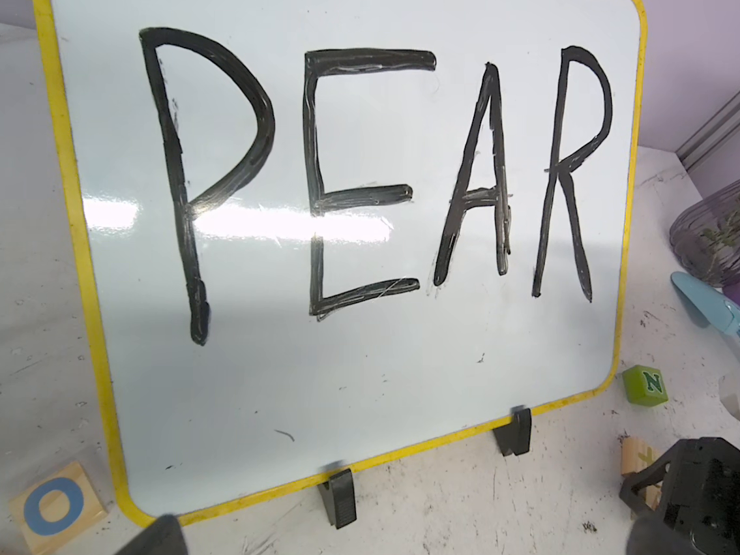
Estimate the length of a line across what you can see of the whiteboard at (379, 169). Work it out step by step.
Physical size ≈ 35.0 cm
Edge pixels: (71, 220), (635, 128)
Size in pixels = sqrt((635 - 71)^2 + (220 - 128)^2) = 571 px
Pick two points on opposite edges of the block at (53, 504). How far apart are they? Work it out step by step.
Physical size ≈ 3.1 cm
Edge pixels: (40, 482), (73, 538)
Size in pixels = sqrt((73 - 40)^2 + (538 - 482)^2) = 65 px
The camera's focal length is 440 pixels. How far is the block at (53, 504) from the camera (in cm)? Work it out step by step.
Depth = focal length * physical size / size in pixels = 440 * 3.1 / 65 = 21.0 cm
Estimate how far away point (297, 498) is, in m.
0.269
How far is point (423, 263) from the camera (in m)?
0.265
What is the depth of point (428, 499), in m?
0.298
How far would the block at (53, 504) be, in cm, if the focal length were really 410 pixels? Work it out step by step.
Depth = focal length * physical size / size in pixels = 410 * 3.1 / 65 = 19.6 cm
